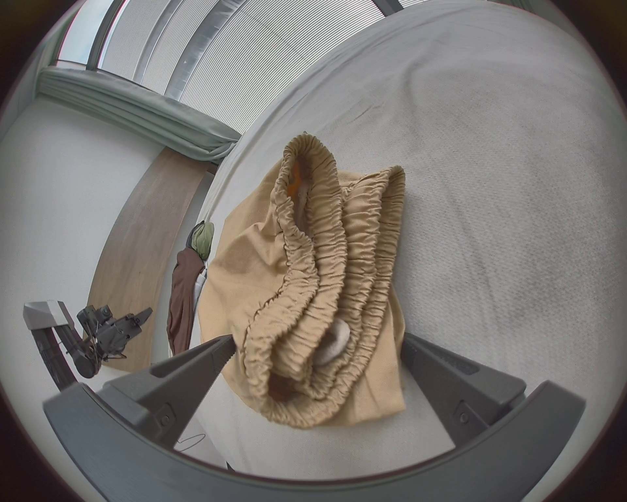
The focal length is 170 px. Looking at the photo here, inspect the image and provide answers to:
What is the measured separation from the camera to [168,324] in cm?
43.8

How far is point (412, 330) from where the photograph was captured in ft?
0.238

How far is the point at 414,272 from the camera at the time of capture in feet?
0.268

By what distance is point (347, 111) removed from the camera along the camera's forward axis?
0.172 metres

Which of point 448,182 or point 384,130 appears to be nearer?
point 448,182

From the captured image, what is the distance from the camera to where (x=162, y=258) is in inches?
29.63

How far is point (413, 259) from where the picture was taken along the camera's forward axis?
0.084 metres

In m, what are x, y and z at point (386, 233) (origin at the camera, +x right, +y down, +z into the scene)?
(0.039, -0.010, 0.086)

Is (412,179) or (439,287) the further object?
(412,179)

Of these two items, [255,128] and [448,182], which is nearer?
[448,182]

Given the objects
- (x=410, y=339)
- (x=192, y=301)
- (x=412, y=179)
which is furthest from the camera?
(x=192, y=301)

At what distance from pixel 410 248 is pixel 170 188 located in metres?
1.350

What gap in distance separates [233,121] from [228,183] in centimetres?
86.3

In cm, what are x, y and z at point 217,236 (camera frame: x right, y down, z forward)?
(-25.9, -4.1, 41.9)

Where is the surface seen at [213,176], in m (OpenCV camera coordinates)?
(-0.782, -0.586, 1.147)

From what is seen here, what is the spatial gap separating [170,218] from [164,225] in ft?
0.189

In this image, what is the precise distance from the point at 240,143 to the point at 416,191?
1.081 metres

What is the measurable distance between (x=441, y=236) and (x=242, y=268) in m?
0.138

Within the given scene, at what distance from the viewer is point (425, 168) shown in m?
0.091

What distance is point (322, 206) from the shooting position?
88mm

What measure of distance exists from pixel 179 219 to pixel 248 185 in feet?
2.894

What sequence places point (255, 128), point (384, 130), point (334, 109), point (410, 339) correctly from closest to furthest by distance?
point (410, 339) → point (384, 130) → point (334, 109) → point (255, 128)

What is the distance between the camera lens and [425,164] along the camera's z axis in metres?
0.091
